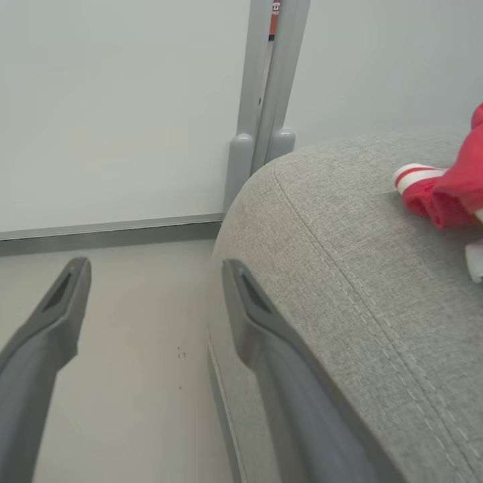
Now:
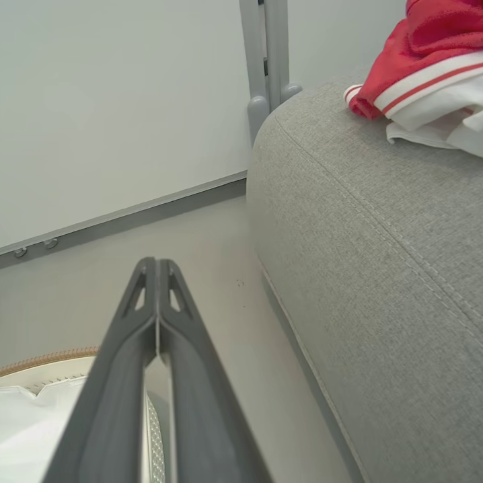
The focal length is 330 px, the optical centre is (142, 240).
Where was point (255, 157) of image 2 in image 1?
[236, 220]
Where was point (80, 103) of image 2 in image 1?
[25, 86]
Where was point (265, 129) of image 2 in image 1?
[256, 185]
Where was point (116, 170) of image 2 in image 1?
[59, 180]
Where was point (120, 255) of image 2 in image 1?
[45, 282]
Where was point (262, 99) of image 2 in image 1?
[248, 138]
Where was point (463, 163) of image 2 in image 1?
out of view
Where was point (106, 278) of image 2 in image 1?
[19, 309]
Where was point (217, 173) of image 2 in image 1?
[179, 211]
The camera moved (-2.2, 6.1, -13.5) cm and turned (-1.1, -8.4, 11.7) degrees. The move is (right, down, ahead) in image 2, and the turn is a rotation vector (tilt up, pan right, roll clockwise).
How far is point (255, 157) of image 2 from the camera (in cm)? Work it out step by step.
In image 1: (236, 220)
Lens distortion: small
Without the rotation = (236, 220) rotated by (1.1, 8.4, -11.7) degrees = (284, 188)
Disparity in y = 188 - 157 = 31 px
Pixels from centre = 188 - 240 = -52 px
Depth = (focal length × move down - pixels from centre × move ahead) / disparity = (330 × 6.1 - (-52) × (-13.5)) / 31 = (2013 - 702) / 31 = 1311 / 31 = 42.3 cm
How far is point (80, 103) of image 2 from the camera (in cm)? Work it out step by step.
In image 1: (25, 86)
Lens distortion: small
Without the rotation = (25, 86) rotated by (1.1, 8.4, -11.7) degrees = (48, 107)
Disparity in x = 48 - 80 = -32 px
Pixels from centre = 48 - 142 = -94 px
Depth = (focal length × move right - pixels from centre × move ahead) / disparity = (330 × (-2.2) - (-94) × (-13.5)) / (-32) = (-726 - 1269) / (-32) = -1995 / (-32) = 62.3 cm
